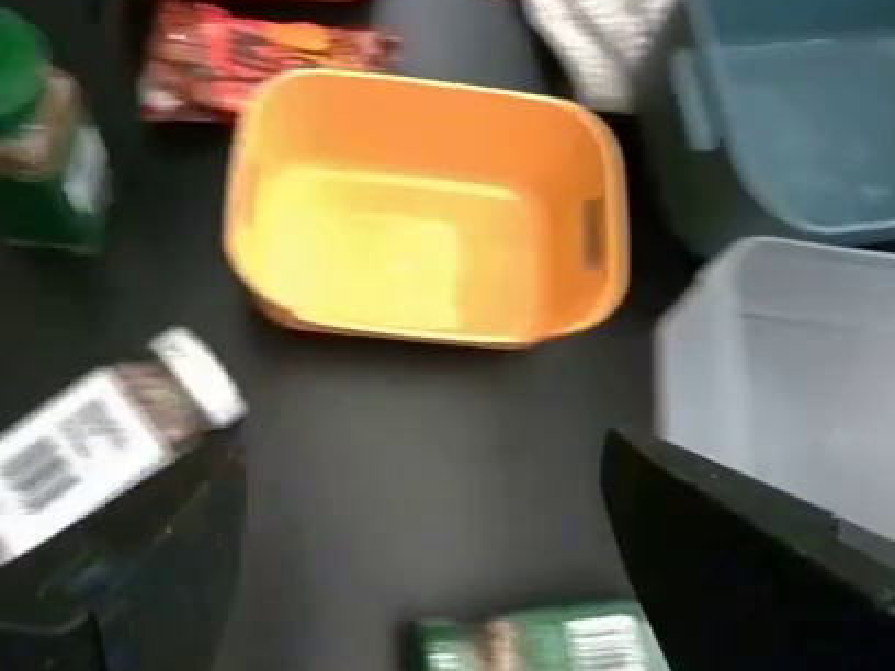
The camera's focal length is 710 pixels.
(1) Suppose the red-orange packet @ (264, 53) gets packed so it sits right over the green packet @ (549, 661). In the photo, does the red-orange packet @ (264, 53) move left or right?
[A] left [B] right
Solution: [B]
(2) To stop the green packet @ (549, 661) from being pushed sideways into the red-orange packet @ (264, 53), which side of the green packet @ (549, 661) should a stopper go on, left or right, as the camera sees it?
[A] left [B] right
Solution: [A]
